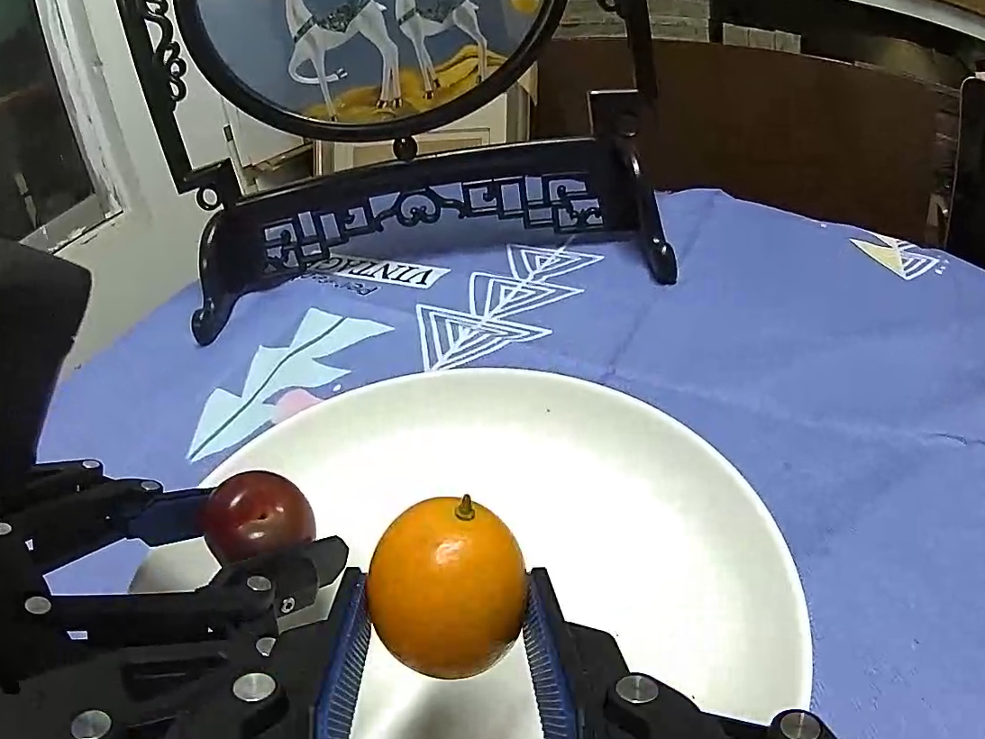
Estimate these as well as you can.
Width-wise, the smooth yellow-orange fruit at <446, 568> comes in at 3.3 cm.
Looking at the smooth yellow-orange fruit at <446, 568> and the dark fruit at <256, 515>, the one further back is the dark fruit.
